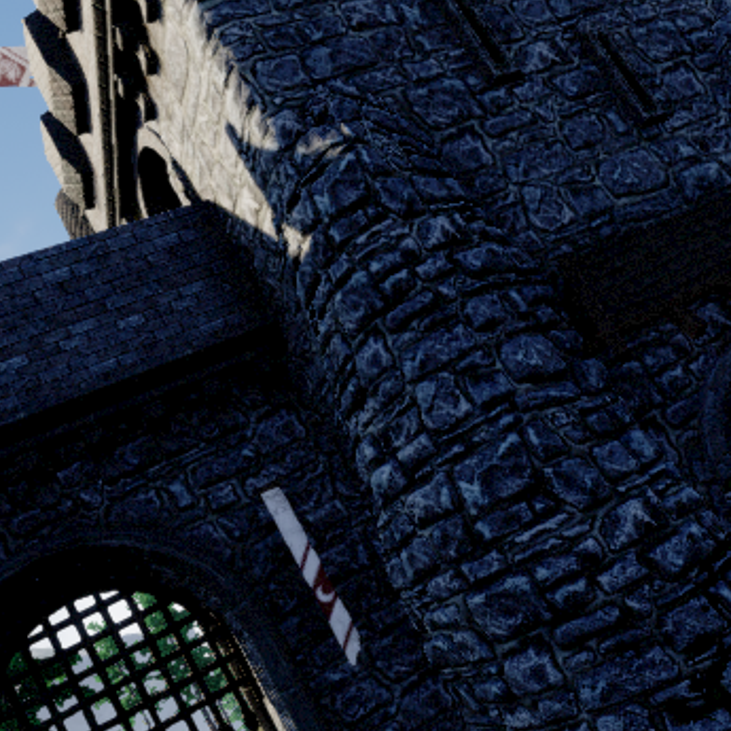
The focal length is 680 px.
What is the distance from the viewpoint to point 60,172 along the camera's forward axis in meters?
17.0

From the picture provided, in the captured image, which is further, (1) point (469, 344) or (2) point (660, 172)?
(2) point (660, 172)

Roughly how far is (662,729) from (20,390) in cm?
938

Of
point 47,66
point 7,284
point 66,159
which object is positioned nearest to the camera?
point 7,284

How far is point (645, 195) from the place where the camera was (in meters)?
11.3

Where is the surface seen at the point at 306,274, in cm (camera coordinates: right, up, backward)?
(-85, 118, -969)

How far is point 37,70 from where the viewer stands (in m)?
15.1

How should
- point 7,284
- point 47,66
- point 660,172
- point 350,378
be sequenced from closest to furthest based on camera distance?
point 350,378
point 7,284
point 660,172
point 47,66

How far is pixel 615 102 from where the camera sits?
1199 cm

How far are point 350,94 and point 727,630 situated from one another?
8213mm

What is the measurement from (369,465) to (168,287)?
4766mm

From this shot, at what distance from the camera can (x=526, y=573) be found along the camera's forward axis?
7.32m

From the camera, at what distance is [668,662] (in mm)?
6875

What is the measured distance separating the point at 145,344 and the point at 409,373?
4.71 metres

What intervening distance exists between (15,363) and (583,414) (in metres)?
8.00

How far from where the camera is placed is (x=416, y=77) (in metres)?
10.9

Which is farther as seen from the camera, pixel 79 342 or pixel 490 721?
pixel 79 342

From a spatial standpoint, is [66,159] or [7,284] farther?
[66,159]

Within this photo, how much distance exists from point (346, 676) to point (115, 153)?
11.4 m

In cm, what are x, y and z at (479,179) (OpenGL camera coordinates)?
(158, 254, -1042)

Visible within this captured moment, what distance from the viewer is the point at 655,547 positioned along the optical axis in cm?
734

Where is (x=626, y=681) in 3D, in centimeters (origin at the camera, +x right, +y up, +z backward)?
(272, -332, -687)

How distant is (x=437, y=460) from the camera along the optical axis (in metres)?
7.94
